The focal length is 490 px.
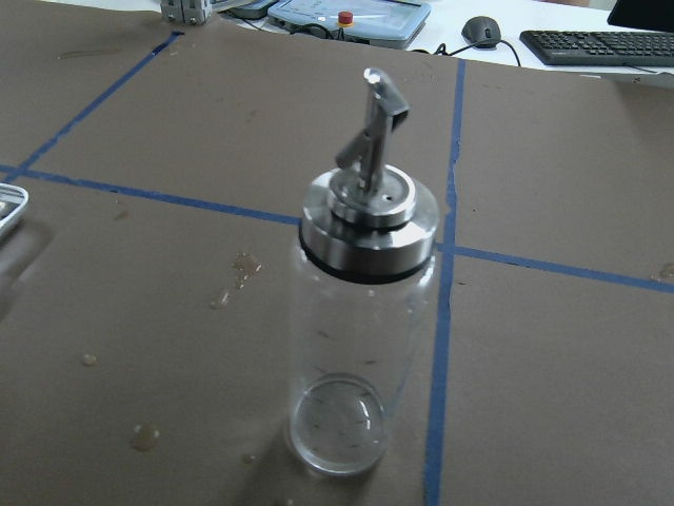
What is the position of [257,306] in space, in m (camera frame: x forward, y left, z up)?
(0.350, 0.058, -0.039)

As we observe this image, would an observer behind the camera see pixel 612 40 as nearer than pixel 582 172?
No

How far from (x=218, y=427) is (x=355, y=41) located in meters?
0.829

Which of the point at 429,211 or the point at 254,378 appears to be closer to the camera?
the point at 429,211

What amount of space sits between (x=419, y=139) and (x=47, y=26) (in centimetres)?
55.4

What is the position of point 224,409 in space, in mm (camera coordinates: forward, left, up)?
(292, 68, -95)

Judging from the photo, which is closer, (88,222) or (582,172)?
(88,222)

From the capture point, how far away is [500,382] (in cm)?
31.8

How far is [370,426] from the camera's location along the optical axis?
0.243m

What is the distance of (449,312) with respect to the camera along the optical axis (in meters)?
0.357

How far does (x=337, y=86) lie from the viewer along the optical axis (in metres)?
0.602

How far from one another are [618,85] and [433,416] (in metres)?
0.584

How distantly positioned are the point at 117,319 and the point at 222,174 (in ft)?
0.586

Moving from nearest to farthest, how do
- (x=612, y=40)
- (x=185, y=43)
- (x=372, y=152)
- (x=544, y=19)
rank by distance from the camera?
(x=372, y=152)
(x=185, y=43)
(x=612, y=40)
(x=544, y=19)

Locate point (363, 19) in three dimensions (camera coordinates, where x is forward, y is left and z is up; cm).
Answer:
(97.9, -5.1, 46.6)

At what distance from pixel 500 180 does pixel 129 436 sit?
38.8 cm

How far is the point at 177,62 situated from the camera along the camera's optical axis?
0.622 m

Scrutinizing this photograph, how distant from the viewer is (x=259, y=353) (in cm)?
32.2

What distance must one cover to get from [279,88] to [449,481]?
0.475 metres

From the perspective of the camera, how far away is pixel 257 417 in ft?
0.952

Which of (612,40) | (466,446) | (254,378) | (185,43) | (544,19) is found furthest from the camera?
(544,19)

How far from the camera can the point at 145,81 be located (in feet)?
1.909

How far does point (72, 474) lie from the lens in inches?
10.23
